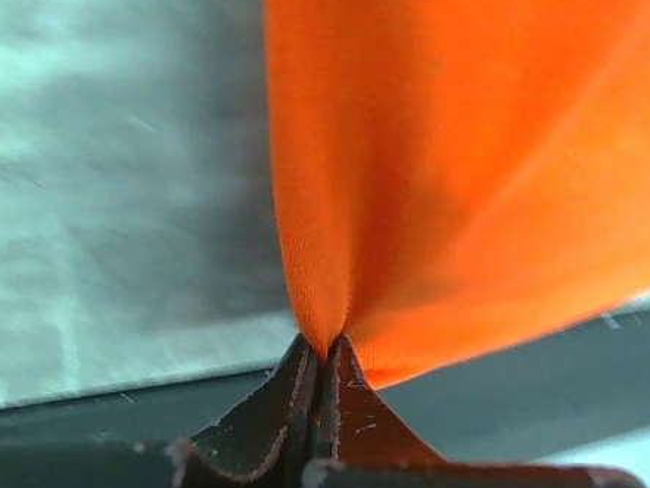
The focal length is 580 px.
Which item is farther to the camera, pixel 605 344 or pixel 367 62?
pixel 605 344

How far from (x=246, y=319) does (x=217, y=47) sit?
0.246 feet

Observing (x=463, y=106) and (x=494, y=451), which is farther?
(x=494, y=451)

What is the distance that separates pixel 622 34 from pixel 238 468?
0.116 meters

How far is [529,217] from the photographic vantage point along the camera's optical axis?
0.489ft

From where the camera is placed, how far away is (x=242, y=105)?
114 mm

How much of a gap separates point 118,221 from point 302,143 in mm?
42

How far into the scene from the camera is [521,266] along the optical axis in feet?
0.523

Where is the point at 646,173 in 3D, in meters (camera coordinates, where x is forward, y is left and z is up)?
(0.152, -0.086, 0.019)

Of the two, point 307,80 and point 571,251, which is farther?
point 571,251

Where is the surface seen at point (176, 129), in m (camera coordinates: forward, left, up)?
(0.113, 0.028, 0.022)

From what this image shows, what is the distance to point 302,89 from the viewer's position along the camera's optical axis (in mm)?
113

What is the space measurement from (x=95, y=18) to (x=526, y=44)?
0.267 ft

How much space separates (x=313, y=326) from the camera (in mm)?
137

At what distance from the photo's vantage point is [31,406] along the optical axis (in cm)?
15.2

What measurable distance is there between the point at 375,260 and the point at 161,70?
0.066 m

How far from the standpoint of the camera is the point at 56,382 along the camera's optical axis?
0.490 feet

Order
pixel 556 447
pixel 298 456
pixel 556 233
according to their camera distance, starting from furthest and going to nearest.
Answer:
pixel 556 447 → pixel 556 233 → pixel 298 456

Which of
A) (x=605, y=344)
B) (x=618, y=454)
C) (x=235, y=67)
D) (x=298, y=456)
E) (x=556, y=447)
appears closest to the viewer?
(x=298, y=456)

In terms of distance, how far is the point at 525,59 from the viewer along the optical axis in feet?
0.394

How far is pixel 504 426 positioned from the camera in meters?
0.248

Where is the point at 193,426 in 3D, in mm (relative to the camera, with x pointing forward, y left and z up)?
(177, 41, -57)

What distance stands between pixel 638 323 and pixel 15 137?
0.229 metres
